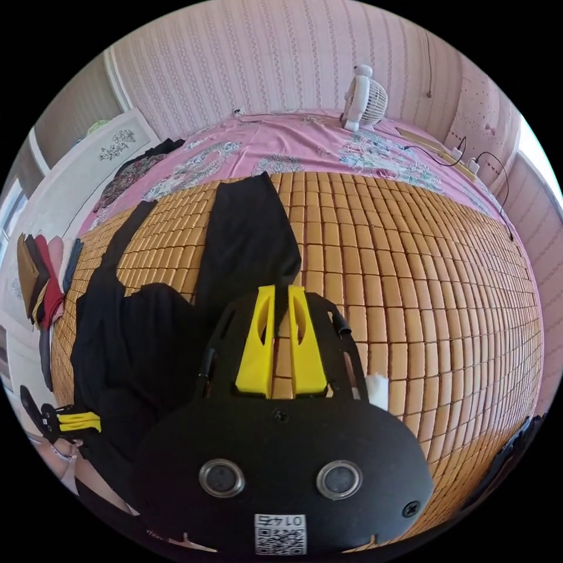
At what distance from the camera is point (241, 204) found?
24.0 centimetres

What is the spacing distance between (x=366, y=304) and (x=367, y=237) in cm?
9.1

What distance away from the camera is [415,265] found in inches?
6.55

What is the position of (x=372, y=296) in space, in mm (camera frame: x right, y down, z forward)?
(94, 10, 158)

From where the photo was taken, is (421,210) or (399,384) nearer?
(399,384)

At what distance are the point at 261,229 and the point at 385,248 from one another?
16.3 centimetres

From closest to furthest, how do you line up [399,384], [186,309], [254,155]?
1. [399,384]
2. [186,309]
3. [254,155]

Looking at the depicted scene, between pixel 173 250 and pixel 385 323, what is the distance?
0.983 feet

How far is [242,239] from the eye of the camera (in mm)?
207

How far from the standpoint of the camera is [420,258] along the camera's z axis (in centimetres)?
17.0

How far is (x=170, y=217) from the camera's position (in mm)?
266

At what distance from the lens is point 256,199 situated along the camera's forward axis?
24.0cm

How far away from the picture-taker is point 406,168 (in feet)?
0.90

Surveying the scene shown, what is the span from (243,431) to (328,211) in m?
0.24

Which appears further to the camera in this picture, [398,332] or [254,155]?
[254,155]

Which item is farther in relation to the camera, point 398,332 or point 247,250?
point 247,250

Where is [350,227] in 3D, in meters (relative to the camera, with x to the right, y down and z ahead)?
(0.091, -0.079, 0.199)

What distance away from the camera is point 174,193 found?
12.38 inches

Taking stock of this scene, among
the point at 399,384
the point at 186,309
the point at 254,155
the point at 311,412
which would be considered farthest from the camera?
the point at 254,155

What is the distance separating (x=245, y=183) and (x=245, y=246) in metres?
0.16

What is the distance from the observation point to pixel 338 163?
277mm

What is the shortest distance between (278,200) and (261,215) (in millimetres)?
40

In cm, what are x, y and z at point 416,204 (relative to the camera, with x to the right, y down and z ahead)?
(23.9, -14.6, 21.3)
